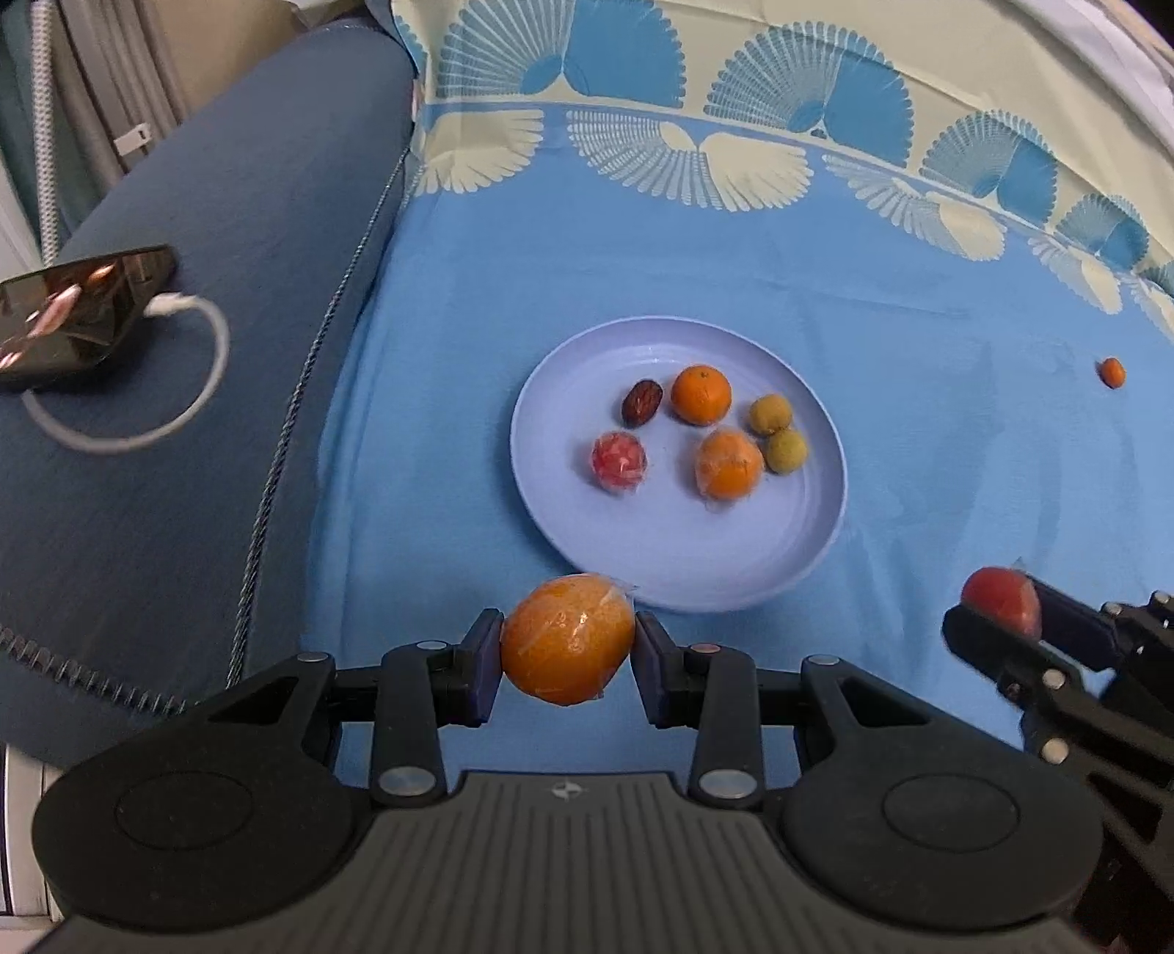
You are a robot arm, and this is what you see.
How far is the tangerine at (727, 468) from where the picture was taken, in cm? 28.8 cm
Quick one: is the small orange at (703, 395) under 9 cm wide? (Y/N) Y
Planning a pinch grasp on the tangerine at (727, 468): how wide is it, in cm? 3.8 cm
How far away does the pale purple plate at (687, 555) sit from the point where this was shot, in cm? 29.5 cm
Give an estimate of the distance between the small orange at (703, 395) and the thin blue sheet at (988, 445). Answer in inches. 10.0 in
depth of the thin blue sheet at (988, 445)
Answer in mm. 341 mm
